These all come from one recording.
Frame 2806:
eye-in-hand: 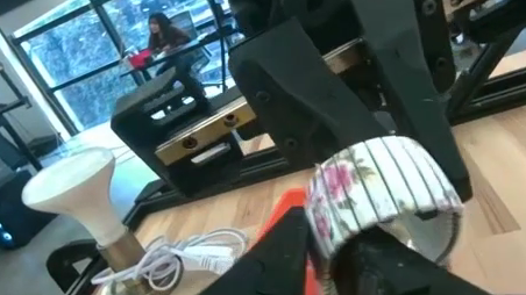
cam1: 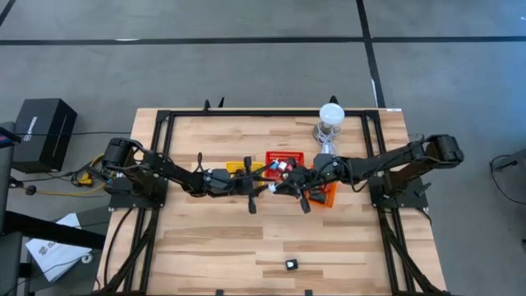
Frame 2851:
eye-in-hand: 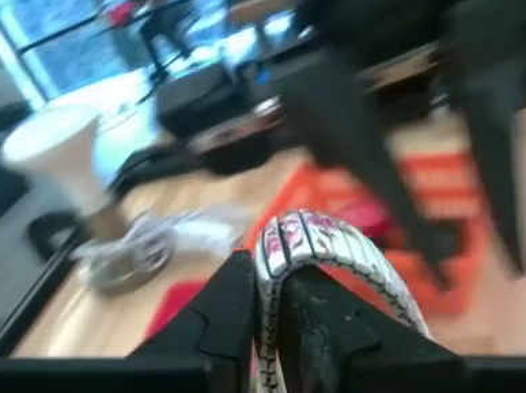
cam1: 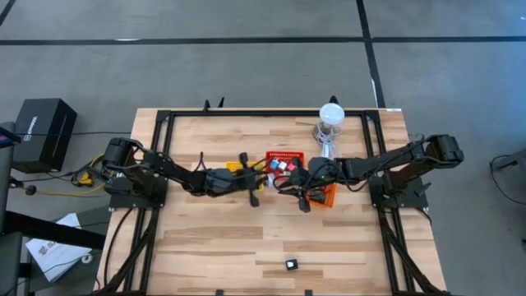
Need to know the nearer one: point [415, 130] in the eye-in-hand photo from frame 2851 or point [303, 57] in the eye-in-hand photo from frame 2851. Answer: point [303, 57] in the eye-in-hand photo from frame 2851
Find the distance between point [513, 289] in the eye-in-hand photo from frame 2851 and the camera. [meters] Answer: roughly 0.286 m
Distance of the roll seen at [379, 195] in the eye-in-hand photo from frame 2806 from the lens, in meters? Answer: roughly 0.084 m
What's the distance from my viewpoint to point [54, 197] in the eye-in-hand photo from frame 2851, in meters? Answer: roughly 3.072 m
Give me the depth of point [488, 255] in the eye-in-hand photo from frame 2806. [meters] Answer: roughly 0.292 m
